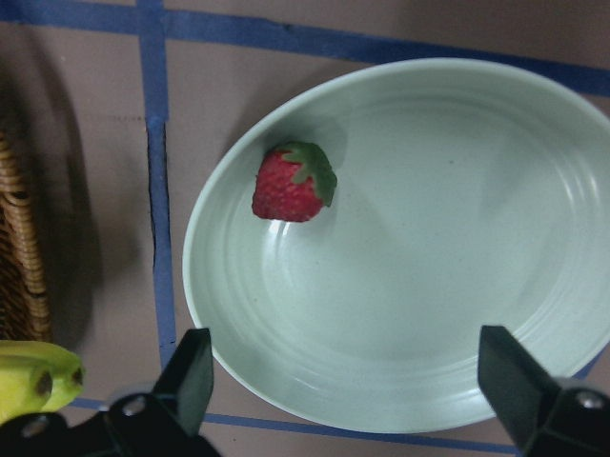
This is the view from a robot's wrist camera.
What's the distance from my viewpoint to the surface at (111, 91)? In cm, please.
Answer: 17.6
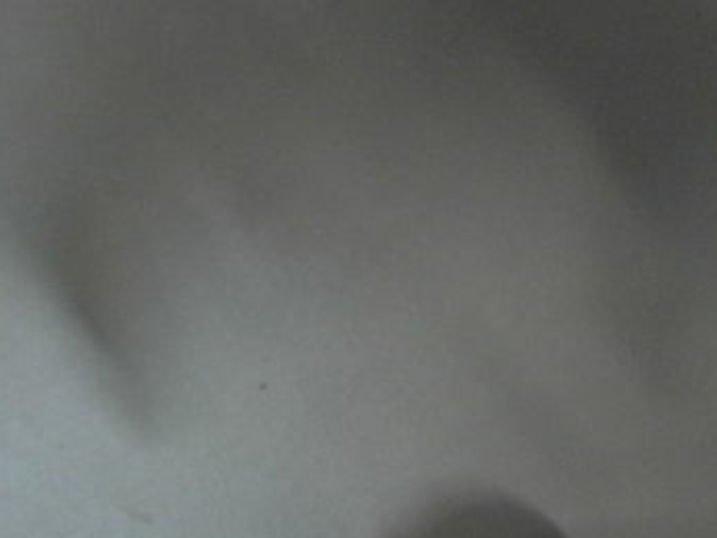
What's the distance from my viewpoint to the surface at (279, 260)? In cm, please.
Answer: 16.9
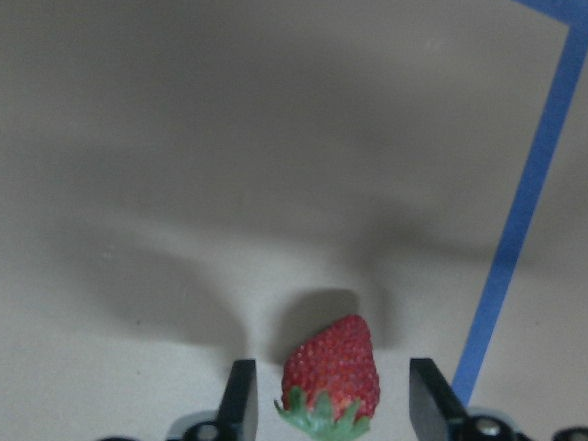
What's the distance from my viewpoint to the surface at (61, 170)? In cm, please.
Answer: 13.3
